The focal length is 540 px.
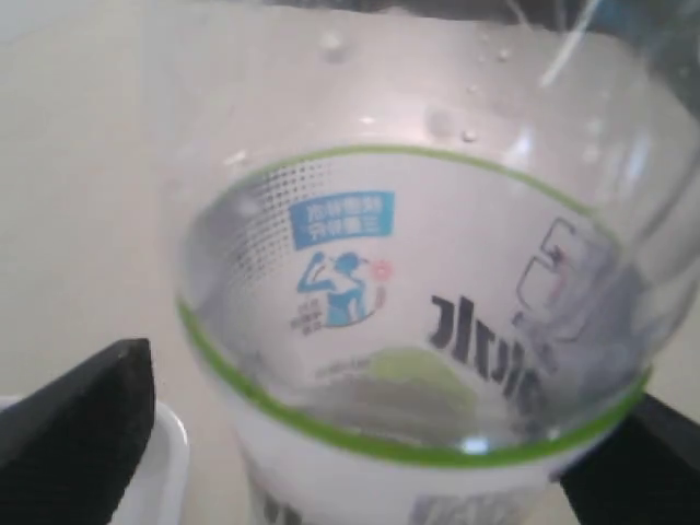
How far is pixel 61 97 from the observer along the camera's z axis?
45.9cm

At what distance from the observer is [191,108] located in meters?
0.424

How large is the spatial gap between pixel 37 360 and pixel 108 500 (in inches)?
6.59

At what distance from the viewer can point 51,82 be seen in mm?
486

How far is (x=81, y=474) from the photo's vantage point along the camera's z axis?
7.9 centimetres

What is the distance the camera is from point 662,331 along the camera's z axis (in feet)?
0.837

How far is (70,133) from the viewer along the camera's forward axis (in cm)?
40.2

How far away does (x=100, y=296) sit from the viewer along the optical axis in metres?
0.259

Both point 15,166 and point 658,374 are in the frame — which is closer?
point 658,374

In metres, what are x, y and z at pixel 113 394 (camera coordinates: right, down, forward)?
(-0.038, 0.025, 0.088)

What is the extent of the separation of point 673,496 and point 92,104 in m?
0.476

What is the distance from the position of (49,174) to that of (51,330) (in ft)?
0.503

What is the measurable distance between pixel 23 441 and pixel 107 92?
46.2cm

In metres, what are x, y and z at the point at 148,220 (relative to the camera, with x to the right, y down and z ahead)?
(-0.115, -0.010, 0.313)

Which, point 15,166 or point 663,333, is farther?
point 15,166

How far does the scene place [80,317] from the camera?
247mm

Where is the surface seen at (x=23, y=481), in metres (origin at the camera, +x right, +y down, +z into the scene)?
(-0.040, 0.030, 0.067)

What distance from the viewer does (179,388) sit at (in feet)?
0.703

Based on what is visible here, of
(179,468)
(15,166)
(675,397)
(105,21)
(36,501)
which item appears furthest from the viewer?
(105,21)

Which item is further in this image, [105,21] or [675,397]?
[105,21]

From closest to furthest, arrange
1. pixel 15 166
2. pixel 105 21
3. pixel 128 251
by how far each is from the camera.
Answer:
pixel 128 251
pixel 15 166
pixel 105 21

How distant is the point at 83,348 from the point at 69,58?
0.415m

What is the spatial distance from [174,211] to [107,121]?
153mm
